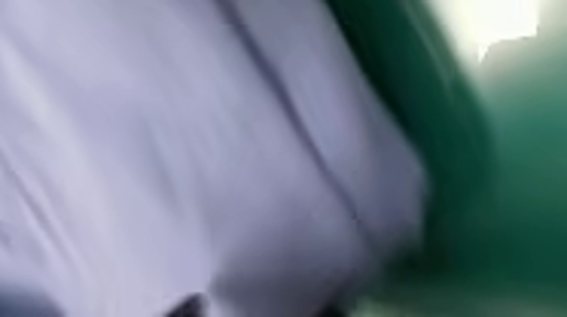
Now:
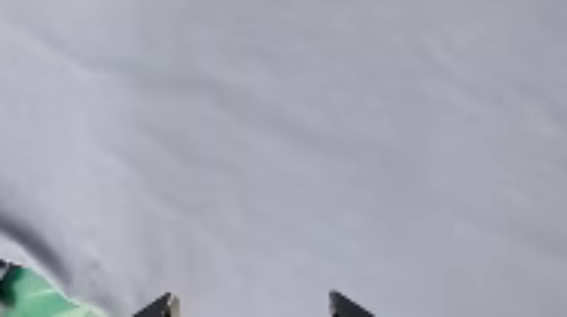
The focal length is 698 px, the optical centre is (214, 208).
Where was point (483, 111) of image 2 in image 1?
out of view
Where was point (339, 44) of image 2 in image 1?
out of view
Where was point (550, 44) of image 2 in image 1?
out of view
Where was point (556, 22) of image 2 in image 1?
out of view
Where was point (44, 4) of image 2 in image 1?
out of view
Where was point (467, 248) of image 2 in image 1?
out of view
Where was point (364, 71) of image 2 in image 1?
out of view
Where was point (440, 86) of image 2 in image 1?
out of view
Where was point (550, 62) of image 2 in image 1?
out of view
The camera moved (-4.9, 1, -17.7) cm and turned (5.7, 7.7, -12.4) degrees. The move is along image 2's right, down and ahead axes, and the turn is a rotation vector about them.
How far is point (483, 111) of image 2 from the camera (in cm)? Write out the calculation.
Same point in image 1: out of view, so can't triangulate
Estimated depth ≈ 27.4 cm
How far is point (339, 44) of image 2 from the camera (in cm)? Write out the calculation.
Same point in image 1: out of view, so can't triangulate
Estimated depth ≈ 30.2 cm
